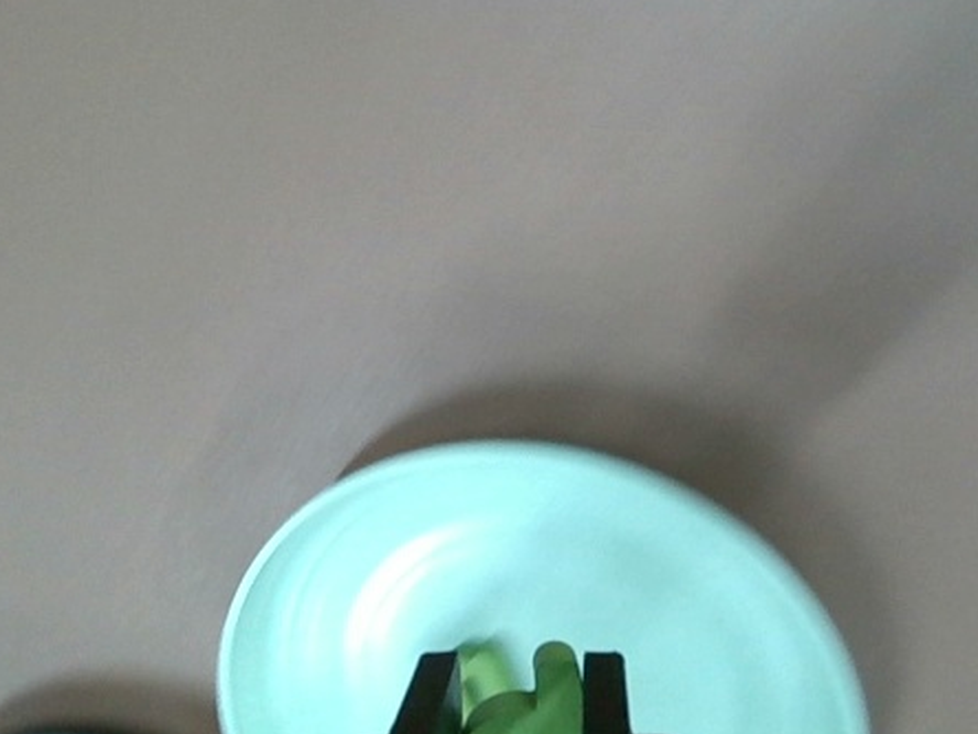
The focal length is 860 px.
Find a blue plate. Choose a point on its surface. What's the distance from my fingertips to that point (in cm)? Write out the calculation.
Where the fingertips would meet: at (521, 695), depth ≈ 16.4 cm
Blue plate: at (516, 545), depth ≈ 26.0 cm
Forward = object depth − fingertip depth = 26.0 − 16.4 = 9.6 cm
Right of the fingertips ≈ -0.8 cm
Down from the fingertips ≈ -1.1 cm
Distance = √(forward² + right² + down²) = √(9.6² + (-0.8)² + (-1.1)²) = 9.7 cm
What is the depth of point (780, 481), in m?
0.25
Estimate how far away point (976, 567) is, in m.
0.24
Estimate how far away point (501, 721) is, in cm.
14.8
